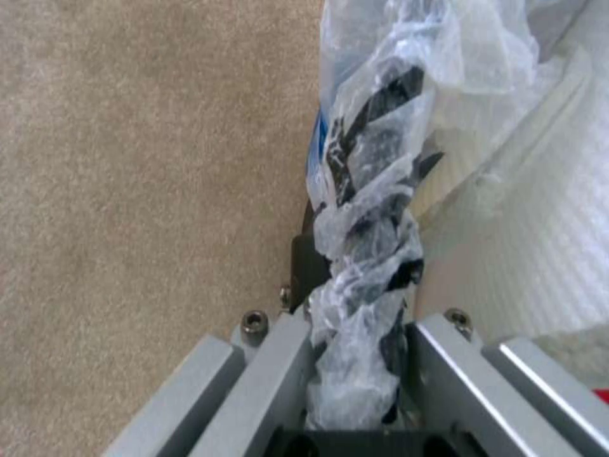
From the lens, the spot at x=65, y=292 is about 32 centimetres away.
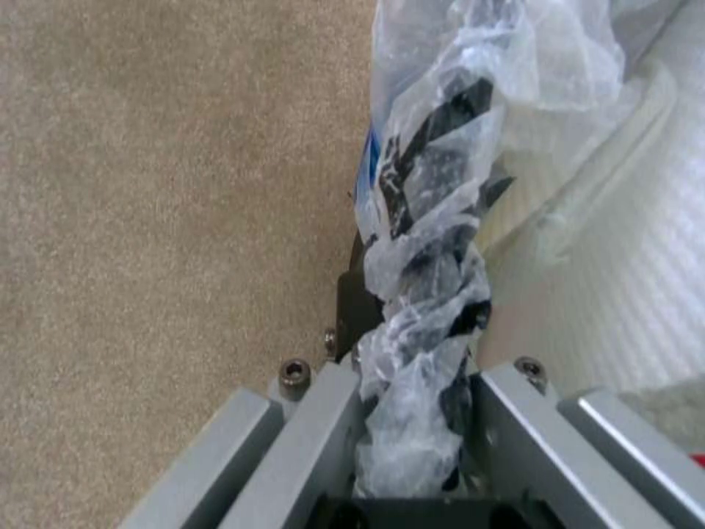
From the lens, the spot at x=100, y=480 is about 31 centimetres away.
